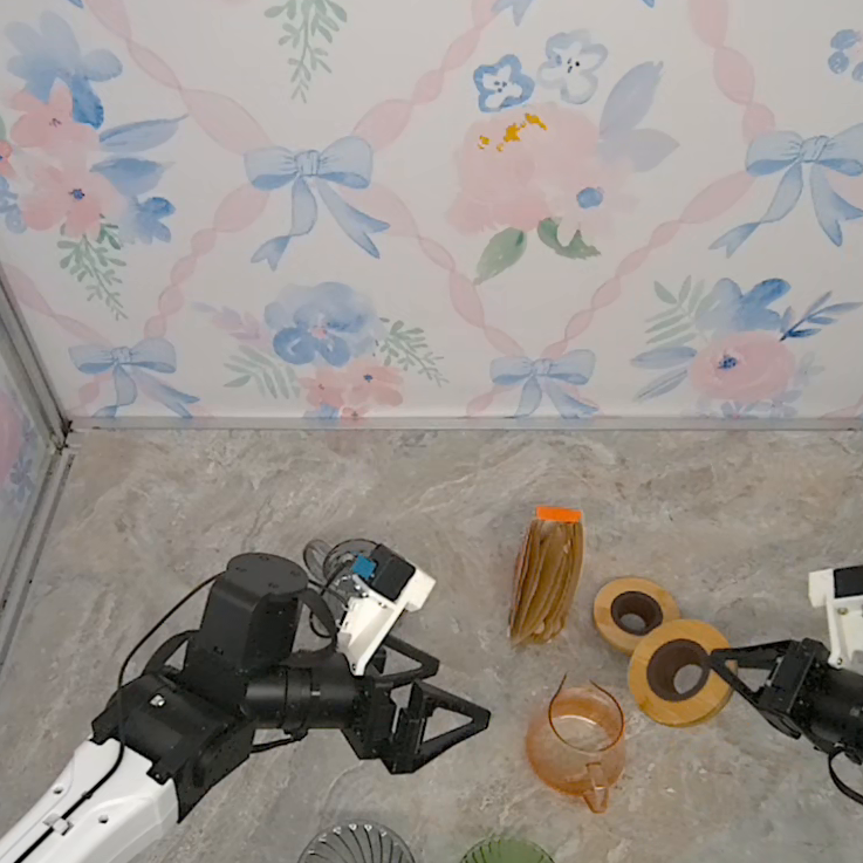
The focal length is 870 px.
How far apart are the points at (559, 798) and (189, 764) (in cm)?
48.7
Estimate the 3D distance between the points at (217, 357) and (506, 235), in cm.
42.6
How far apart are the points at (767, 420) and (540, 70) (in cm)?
62.7
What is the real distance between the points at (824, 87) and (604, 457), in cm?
50.5
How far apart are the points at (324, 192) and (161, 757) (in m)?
0.72
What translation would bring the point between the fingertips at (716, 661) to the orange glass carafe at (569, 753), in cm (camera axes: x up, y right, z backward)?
-13.0, -10.0, -17.6
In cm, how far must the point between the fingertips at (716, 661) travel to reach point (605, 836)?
23.1
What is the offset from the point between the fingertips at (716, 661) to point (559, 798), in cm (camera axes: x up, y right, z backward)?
-16.3, -11.9, -12.7
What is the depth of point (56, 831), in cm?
48.2
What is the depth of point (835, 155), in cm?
98.7
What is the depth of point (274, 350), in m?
1.20
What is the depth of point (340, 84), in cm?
93.0
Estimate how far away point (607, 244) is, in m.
1.07
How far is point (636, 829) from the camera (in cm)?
88.2
